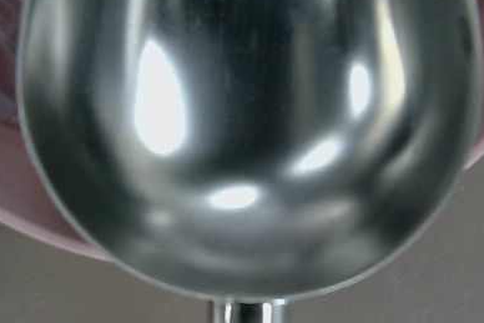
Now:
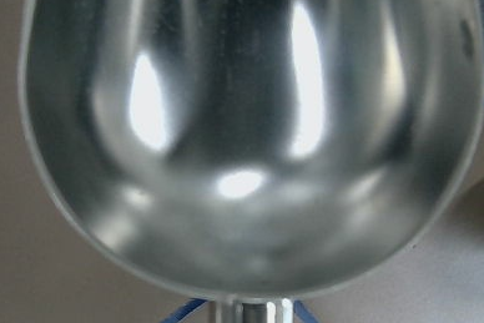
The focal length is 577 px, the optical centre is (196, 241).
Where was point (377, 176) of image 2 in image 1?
moved
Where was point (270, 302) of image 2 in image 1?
moved
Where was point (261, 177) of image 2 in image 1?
moved
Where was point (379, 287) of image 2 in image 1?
out of view
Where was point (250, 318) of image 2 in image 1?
moved
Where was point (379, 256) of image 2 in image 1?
moved
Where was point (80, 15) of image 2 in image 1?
moved
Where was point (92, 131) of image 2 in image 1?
moved
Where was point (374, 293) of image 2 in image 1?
out of view
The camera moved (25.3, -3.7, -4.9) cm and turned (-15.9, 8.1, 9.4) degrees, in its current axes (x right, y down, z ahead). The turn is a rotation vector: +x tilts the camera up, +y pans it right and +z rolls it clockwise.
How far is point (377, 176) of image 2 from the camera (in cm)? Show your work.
In image 1: it moved, so can't triangulate
Estimated depth ≈ 13.2 cm
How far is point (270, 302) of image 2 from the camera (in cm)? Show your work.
In image 1: it moved, so can't triangulate
Estimated depth ≈ 11.2 cm
